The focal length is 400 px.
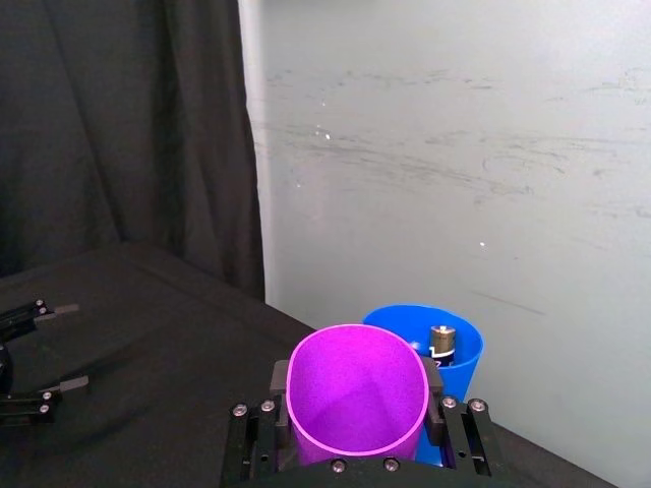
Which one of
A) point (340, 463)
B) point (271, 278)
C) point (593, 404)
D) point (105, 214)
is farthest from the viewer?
point (271, 278)

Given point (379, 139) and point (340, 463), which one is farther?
point (379, 139)

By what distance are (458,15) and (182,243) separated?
681 mm

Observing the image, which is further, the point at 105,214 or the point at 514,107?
the point at 105,214

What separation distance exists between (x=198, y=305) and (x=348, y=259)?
1.201 feet

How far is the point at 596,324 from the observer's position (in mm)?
571

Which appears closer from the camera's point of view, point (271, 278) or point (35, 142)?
point (35, 142)

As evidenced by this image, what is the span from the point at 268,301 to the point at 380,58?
70.0 cm

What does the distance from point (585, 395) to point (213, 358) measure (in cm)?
56.5

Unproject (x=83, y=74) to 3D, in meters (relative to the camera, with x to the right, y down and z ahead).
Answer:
(-0.398, -0.282, 0.656)

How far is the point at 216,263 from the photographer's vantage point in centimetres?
93.1

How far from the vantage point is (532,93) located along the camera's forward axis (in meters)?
0.53

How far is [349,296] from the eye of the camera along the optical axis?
2.931ft

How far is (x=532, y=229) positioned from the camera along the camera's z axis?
585 mm

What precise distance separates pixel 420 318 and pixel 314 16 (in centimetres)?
61.8

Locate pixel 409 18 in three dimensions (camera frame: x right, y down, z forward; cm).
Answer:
(12.8, -34.1, 59.9)

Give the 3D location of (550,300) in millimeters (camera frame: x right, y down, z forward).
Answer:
(342, 84, 603)

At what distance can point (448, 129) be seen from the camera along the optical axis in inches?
24.35

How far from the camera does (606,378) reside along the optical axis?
587 mm

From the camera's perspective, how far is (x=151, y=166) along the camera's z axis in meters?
0.79

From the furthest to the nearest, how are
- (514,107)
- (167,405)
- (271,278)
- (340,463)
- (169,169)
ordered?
(271,278)
(169,169)
(514,107)
(167,405)
(340,463)

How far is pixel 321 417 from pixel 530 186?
51.7 cm

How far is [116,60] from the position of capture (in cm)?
67.8
